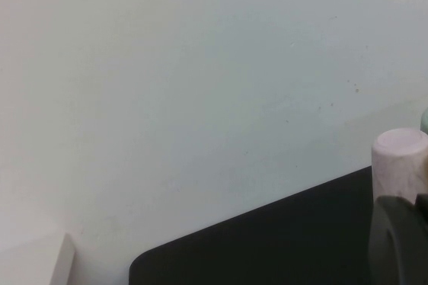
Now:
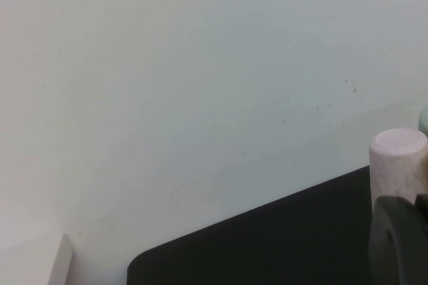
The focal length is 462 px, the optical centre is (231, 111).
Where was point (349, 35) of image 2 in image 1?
[352, 35]
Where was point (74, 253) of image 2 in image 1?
[76, 252]
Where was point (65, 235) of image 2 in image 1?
[67, 235]
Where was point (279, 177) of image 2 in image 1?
[281, 178]
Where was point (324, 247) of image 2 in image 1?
[326, 247]
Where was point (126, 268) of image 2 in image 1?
[128, 268]
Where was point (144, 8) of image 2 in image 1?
[146, 8]
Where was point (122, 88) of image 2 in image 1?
[124, 88]
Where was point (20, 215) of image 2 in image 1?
[22, 214]
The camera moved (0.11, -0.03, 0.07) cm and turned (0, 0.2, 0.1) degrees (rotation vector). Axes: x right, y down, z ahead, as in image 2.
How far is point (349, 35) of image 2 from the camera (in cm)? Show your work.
In image 1: (352, 35)
Lens distortion: small
Without the rotation = (352, 35) rotated by (0, -0.2, -0.1) degrees = (350, 35)
Parallax in x = 350 − 349 = 1 px, too small to triangulate
Depth ≈ 71.3 cm
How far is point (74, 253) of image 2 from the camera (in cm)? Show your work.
In image 1: (76, 252)
Lens distortion: small
Without the rotation = (76, 252) rotated by (0, -0.2, -0.1) degrees = (74, 252)
Parallax in y = 252 − 253 = -1 px, too small to triangulate
Depth ≈ 75.4 cm
